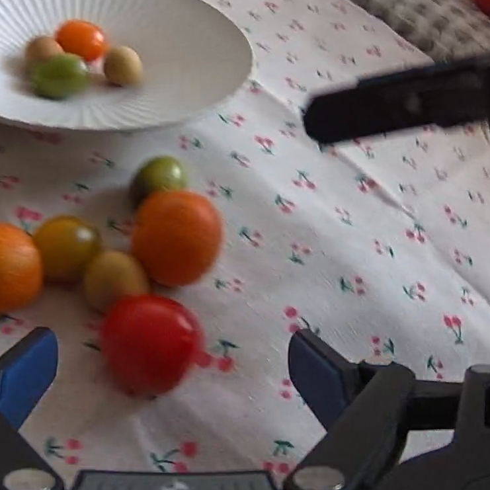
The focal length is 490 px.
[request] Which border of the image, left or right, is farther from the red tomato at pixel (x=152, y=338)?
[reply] right
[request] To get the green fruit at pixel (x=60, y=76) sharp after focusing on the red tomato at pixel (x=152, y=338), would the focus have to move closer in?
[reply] no
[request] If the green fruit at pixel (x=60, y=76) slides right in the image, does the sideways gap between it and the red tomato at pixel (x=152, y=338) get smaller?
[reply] yes
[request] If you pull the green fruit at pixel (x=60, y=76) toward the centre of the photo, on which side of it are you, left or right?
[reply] right
